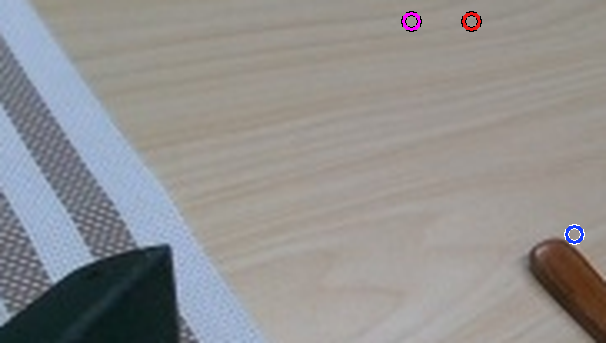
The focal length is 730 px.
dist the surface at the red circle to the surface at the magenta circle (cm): 3.0
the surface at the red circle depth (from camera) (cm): 32.9
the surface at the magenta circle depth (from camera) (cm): 32.1
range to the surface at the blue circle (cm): 22.9
